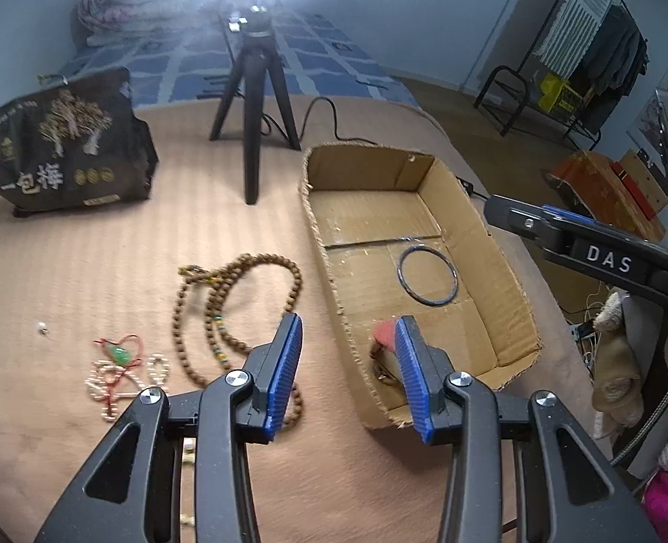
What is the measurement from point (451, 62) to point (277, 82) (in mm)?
1839

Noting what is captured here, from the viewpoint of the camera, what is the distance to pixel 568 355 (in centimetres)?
29.6

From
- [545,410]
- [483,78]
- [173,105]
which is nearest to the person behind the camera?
[545,410]

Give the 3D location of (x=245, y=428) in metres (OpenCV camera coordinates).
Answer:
(-0.024, 0.042, 0.068)

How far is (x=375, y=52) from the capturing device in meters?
1.340

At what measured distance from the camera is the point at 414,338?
0.101 m

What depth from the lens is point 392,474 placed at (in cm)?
19.3

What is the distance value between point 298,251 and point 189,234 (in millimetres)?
111

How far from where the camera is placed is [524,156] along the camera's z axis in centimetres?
133.9

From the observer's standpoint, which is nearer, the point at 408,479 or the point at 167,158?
the point at 408,479

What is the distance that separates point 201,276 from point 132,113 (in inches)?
6.55

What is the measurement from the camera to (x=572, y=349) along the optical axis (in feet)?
1.000

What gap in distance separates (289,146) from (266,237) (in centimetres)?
15.8

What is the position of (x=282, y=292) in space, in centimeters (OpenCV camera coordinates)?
(-4.5, 1.8, 25.8)

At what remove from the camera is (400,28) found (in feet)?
3.978

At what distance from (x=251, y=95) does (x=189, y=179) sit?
4.88 inches

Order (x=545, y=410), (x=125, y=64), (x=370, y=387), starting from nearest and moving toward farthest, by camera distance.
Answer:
(x=545, y=410) < (x=370, y=387) < (x=125, y=64)

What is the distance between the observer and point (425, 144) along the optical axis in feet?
1.502

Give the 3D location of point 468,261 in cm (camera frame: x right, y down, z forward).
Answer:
(14.6, -0.9, 29.8)

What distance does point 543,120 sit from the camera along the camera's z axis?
1.827 m

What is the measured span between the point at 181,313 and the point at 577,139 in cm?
341.8

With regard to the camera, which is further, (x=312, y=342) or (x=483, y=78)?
(x=483, y=78)

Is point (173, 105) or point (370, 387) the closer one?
point (370, 387)
